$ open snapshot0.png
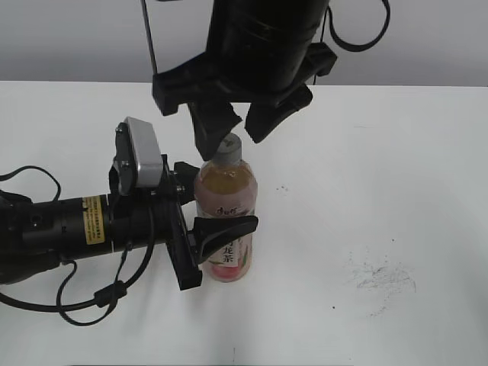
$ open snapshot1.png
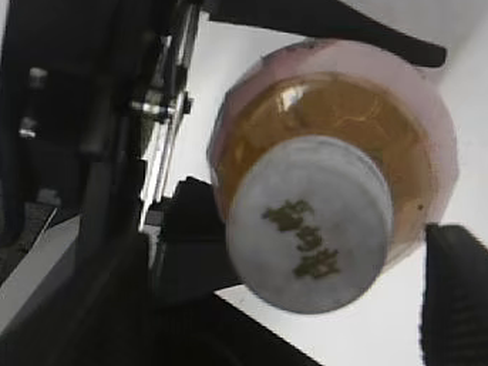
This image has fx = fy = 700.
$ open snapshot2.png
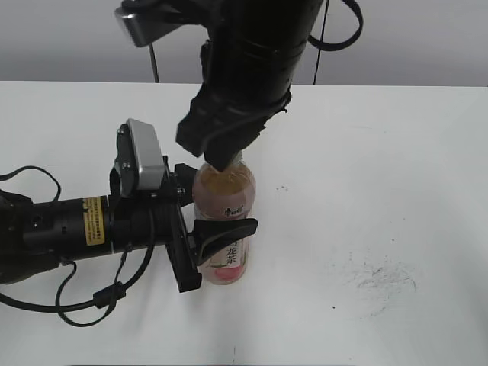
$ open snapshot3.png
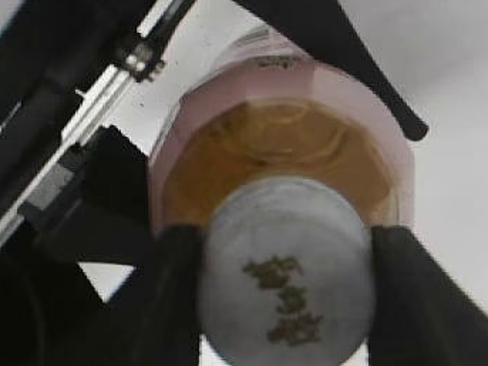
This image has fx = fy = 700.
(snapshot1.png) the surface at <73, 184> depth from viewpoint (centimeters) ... 19
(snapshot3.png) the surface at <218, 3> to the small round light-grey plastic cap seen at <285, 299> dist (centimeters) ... 23
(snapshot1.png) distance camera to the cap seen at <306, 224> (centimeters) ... 12
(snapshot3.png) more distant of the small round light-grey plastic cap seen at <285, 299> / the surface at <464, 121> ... surface at <464, 121>
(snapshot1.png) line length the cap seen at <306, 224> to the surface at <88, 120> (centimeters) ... 7
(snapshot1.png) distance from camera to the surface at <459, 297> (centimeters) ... 10
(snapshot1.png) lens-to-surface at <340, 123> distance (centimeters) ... 15
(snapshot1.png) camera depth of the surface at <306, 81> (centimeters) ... 16
